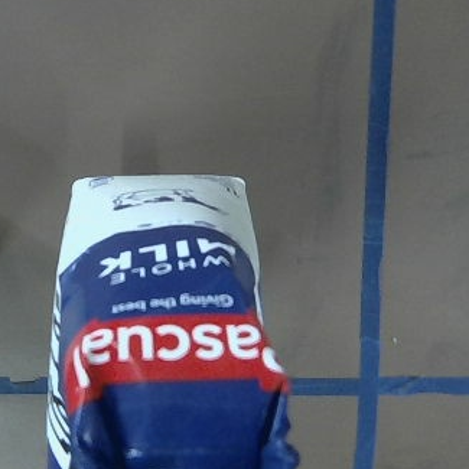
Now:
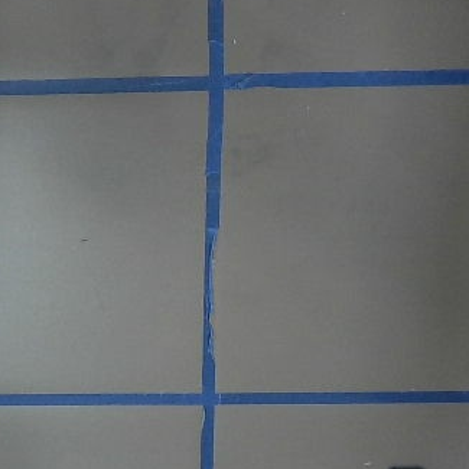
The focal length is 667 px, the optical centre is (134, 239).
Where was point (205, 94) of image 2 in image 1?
[354, 399]
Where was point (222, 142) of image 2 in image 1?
[374, 456]
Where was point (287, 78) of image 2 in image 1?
[462, 383]
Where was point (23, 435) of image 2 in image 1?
out of view
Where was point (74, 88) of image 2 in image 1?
hidden
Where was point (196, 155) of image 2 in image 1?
out of view
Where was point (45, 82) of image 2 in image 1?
hidden
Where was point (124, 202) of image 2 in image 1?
out of view
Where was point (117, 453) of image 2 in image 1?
out of view
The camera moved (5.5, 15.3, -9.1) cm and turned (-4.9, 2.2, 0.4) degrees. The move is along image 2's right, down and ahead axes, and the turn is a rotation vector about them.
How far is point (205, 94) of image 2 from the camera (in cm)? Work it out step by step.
In image 1: (354, 399)
Lens distortion: small
With the camera's turn undone = (354, 399) rotated by (4.9, -2.2, -0.4) degrees = (323, 337)
Disparity in y = 337 - 94 = 243 px
Pixels from centre = 337 - 239 = 98 px
Depth = (focal length · move down - pixels from centre · move ahead) / disparity = (667 · 15.3 - 98 · (-9.1)) / 243 = (10205.1 - (-891.8)) / 243 = 11096.9 / 243 = 45.7 cm
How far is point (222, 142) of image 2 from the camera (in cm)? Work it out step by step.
In image 1: (374, 456)
Lens distortion: small
With the camera's turn undone = (374, 456) rotated by (4.9, -2.2, -0.4) degrees = (341, 391)
Disparity in y = 391 - 142 = 249 px
Pixels from centre = 391 - 239 = 152 px
Depth = (focal length · move down - pixels from centre · move ahead) / disparity = (667 · 15.3 - 152 · (-9.1)) / 249 = (10205.1 - (-1383.2)) / 249 = 11588.3 / 249 = 46.5 cm
